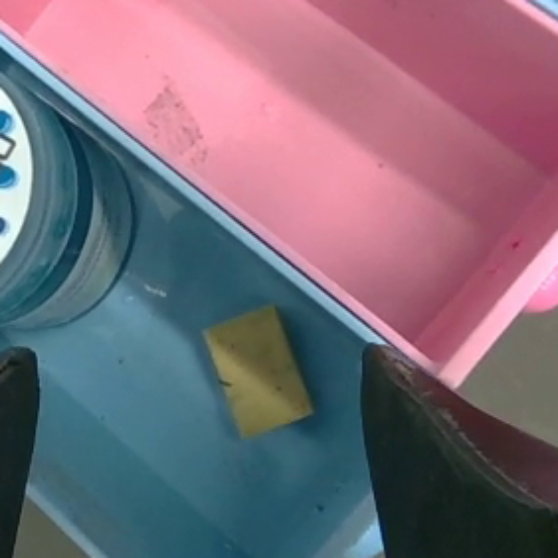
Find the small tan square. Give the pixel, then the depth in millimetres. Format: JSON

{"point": [256, 371], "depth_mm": 214}

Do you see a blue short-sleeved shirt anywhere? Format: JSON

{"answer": false}

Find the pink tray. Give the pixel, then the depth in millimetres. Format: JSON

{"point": [339, 88], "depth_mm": 234}

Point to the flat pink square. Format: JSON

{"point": null}

